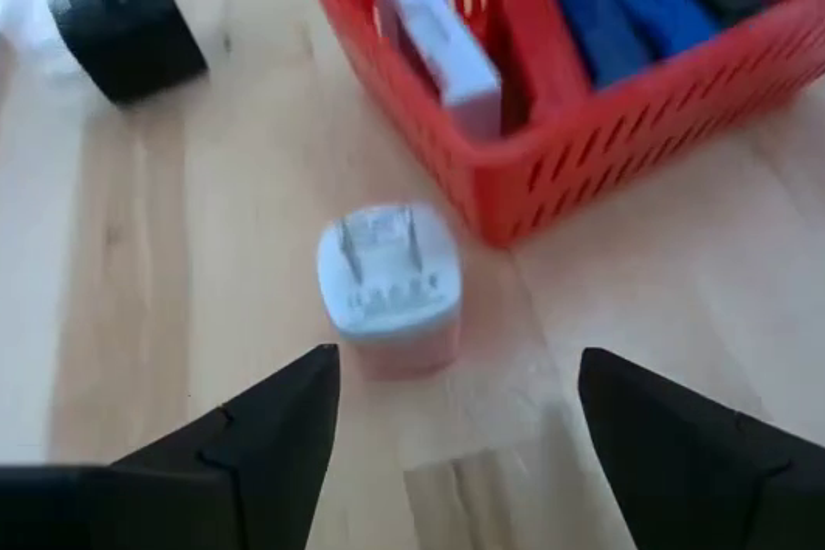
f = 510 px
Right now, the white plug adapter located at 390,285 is 0.024 meters from the gripper tips.
